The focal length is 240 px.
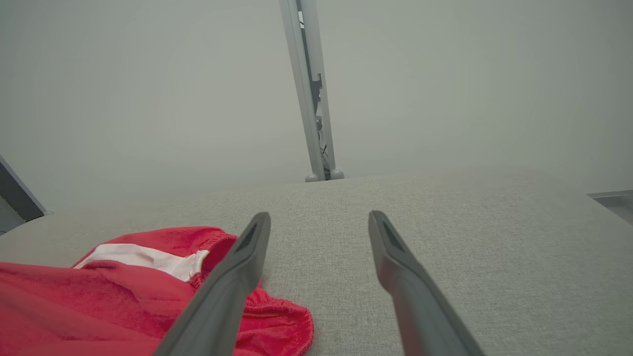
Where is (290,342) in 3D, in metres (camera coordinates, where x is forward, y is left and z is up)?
(0.185, 0.020, -0.111)

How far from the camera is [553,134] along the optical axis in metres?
0.62

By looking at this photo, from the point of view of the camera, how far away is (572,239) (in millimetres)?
236

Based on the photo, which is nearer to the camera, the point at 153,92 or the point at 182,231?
the point at 182,231

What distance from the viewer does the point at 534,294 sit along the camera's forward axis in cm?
19.3

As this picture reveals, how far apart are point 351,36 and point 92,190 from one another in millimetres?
919

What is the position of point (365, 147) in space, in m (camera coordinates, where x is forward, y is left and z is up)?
(0.691, -0.139, 0.143)

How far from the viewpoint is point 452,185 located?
351 mm

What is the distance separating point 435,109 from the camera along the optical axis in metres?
0.62

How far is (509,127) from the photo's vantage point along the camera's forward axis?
627 mm

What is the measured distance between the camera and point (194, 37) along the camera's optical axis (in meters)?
0.56

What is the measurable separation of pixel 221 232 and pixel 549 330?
0.902 feet

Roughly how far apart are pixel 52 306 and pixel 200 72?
0.58m

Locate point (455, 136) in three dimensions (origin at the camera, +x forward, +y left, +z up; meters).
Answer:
(0.651, -0.375, 0.164)

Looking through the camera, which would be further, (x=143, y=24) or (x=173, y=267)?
(x=143, y=24)

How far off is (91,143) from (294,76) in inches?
24.94

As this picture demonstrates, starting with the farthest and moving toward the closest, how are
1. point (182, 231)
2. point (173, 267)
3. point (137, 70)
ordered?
point (137, 70), point (182, 231), point (173, 267)

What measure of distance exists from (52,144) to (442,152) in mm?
1151

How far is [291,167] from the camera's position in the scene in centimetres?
72.6

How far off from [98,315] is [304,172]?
0.59 meters

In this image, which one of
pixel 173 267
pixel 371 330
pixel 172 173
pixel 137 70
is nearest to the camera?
pixel 371 330

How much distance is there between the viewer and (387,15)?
52.3 cm

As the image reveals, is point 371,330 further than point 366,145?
No
